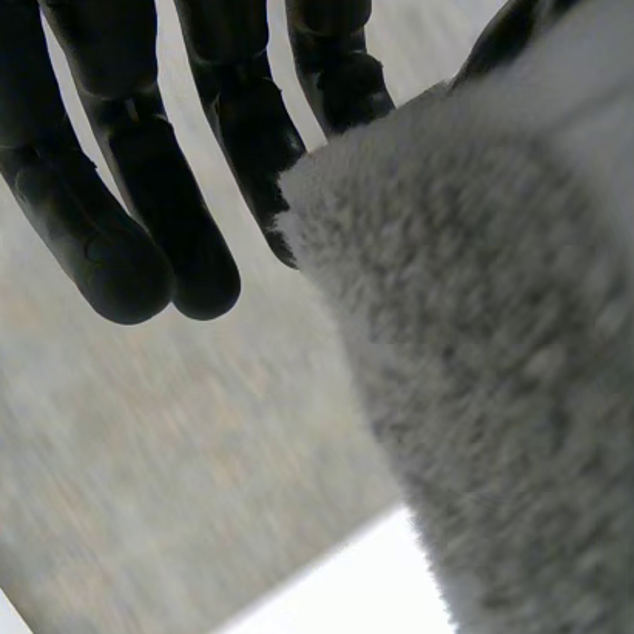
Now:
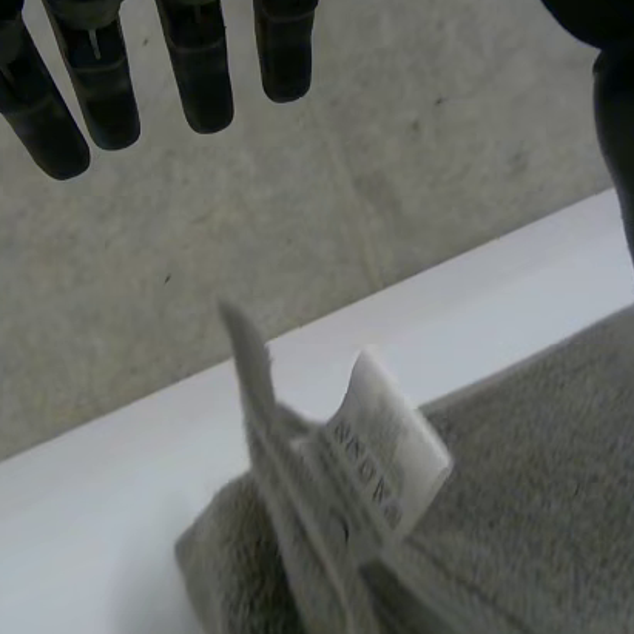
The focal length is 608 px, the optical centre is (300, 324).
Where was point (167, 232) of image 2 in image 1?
[314, 412]
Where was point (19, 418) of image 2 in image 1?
[219, 595]
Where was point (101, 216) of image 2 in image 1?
[257, 412]
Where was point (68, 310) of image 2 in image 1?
[244, 496]
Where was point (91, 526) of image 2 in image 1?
out of view
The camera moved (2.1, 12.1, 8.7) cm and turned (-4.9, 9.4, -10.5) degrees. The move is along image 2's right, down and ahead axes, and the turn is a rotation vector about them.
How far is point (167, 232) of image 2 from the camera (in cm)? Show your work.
In image 1: (314, 412)
Lens distortion: small
With the camera's turn undone = (314, 412) rotated by (4.9, -9.4, 10.5) degrees = (203, 352)
Disparity in y = 352 - 232 = 120 px
Pixels from centre = 352 - 324 = 28 px
Depth = (focal length · move down - pixels from centre · move ahead) / disparity = (608 · 12.1 - 28 · 8.7) / 120 = (7356.8 - 243.6) / 120 = 7113.2 / 120 = 59.3 cm
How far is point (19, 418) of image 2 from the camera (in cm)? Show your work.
In image 1: (219, 595)
Lens distortion: small
With the camera's turn undone = (219, 595) rotated by (4.9, -9.4, 10.5) degrees = (75, 517)
Disparity in y = 517 - 418 = 99 px
Pixels from centre = 517 - 324 = 193 px
Depth = (focal length · move down - pixels from centre · move ahead) / disparity = (608 · 12.1 - 193 · 8.7) / 99 = (7356.8 - 1679.1) / 99 = 5677.7 / 99 = 57.4 cm
